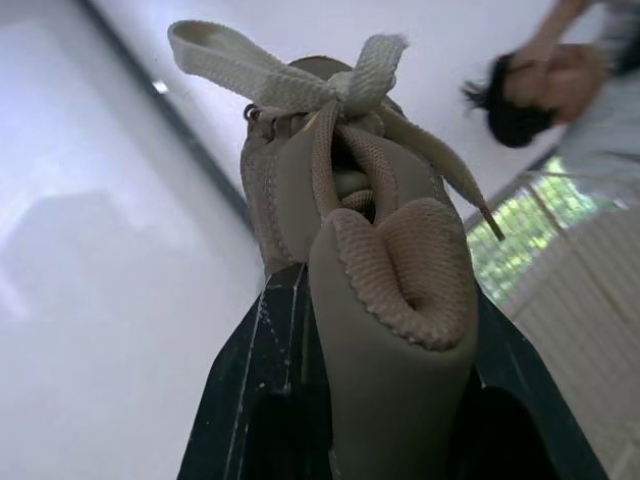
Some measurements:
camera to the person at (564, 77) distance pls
34 inches
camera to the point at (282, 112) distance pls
4 inches
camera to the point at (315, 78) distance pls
4 inches
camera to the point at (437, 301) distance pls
2 inches
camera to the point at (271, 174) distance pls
4 inches
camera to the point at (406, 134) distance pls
4 inches
